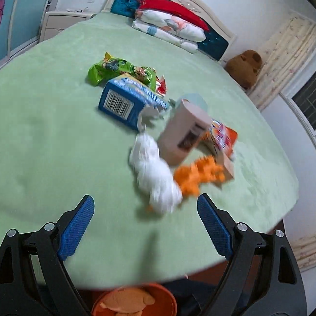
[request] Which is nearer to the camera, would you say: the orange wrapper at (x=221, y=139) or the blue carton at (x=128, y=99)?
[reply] Looks like the blue carton.
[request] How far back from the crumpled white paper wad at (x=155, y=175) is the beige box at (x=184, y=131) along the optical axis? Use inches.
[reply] Looks like 1.1 inches.
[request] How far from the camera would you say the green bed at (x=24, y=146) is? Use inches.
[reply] I'd say 4.6 inches.
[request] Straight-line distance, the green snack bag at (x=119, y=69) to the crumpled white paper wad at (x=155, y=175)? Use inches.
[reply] Estimated: 7.1 inches.
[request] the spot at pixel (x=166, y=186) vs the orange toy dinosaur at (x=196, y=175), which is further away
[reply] Farther: the orange toy dinosaur at (x=196, y=175)
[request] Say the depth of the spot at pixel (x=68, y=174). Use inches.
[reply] It's 5.3 inches away.
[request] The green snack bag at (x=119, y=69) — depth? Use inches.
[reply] About 8.1 inches from the camera.
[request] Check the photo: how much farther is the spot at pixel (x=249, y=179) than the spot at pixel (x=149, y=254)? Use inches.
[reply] I'd say 6.6 inches.
